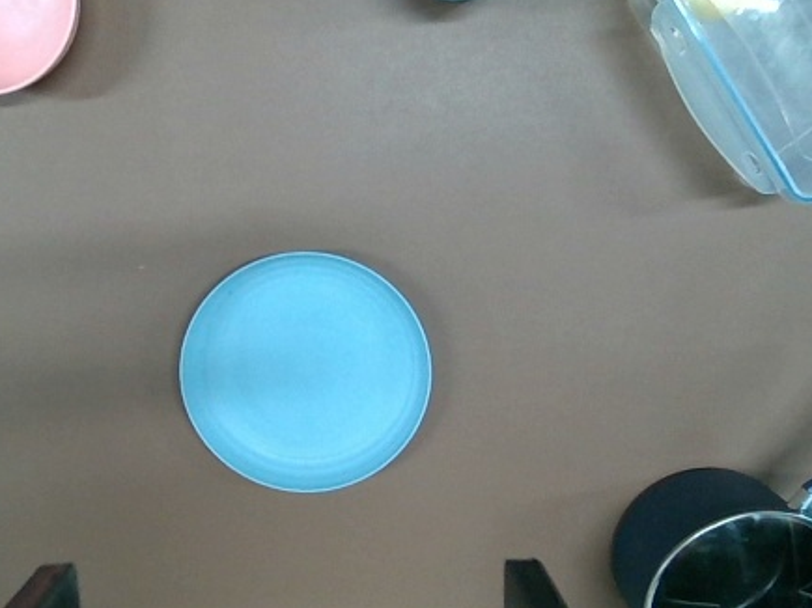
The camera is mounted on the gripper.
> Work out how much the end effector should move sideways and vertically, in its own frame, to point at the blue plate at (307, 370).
Left by 1.4 centimetres; down by 4.1 centimetres.
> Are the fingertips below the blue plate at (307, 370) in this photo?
Yes.
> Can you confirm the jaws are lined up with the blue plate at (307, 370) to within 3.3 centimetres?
No.
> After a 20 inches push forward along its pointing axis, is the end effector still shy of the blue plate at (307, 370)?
No.
